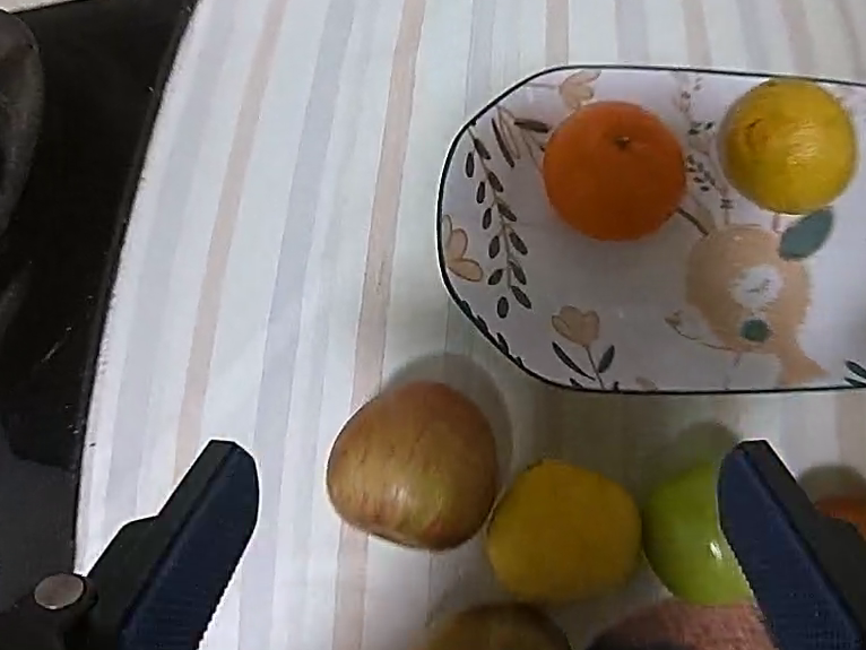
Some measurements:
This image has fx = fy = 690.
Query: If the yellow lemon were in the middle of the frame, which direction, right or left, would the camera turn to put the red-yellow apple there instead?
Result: left
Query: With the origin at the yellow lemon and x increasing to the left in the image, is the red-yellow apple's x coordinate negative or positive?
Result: positive
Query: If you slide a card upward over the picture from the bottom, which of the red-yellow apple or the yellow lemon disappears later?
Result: the yellow lemon
